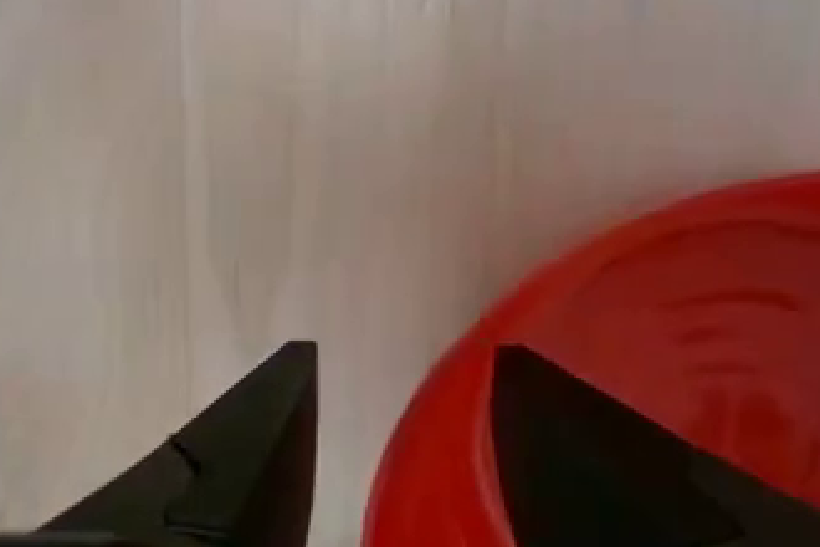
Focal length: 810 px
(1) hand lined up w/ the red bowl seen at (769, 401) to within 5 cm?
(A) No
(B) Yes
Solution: A
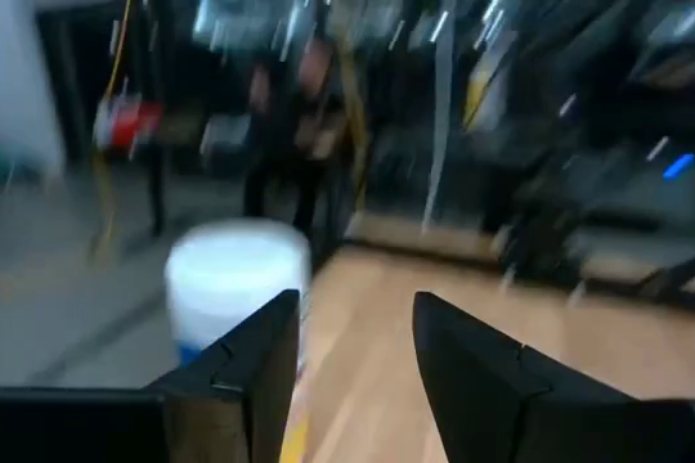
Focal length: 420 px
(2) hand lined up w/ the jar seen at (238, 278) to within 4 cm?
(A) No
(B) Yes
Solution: A
